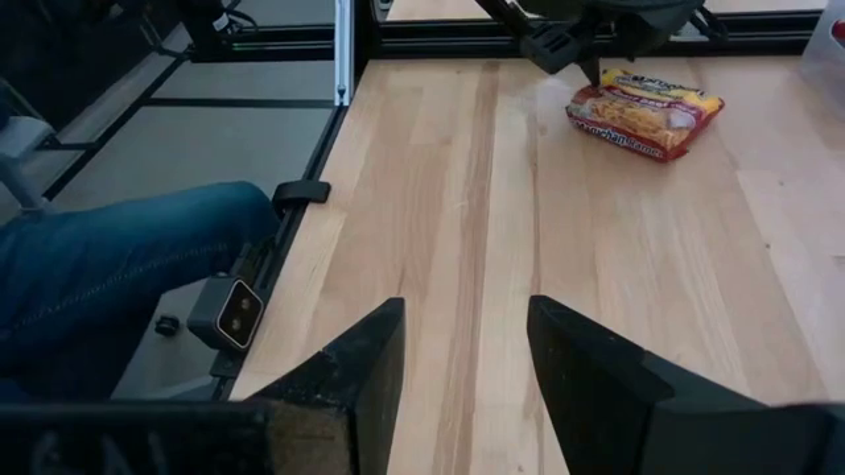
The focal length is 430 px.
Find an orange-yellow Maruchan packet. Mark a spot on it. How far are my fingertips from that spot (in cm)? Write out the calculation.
Where the fingertips would meet: at (466, 312), depth ~ 10.9 cm
Orange-yellow Maruchan packet: at (643, 112), depth ~ 42.0 cm
Ahead = object depth - fingertip depth = 42.0 - 10.9 = 31.1 cm
Right of the fingertips ~ 20.6 cm
Down from the fingertips ~ -14.4 cm
Total distance = sqrt(ahead**2 + right**2 + down**2) = sqrt(31.1**2 + 20.6**2 + (-14.4)**2) = 40.0 cm
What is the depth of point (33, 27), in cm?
189.7
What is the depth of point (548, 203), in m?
0.405
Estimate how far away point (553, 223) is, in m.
0.390
